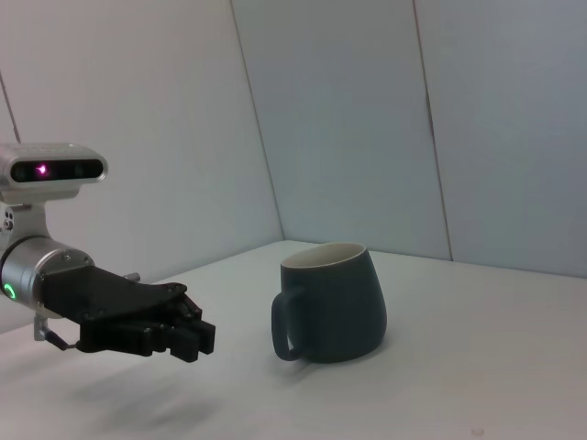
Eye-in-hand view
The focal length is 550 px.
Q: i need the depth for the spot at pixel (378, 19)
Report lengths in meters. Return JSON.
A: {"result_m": 0.666}
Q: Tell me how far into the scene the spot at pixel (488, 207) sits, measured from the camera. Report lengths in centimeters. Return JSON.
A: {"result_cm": 61.9}
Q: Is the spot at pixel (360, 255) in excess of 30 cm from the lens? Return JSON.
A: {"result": true}
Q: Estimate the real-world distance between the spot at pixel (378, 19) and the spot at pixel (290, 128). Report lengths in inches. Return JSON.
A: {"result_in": 10.1}
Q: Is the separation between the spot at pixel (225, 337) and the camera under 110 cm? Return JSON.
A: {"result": true}
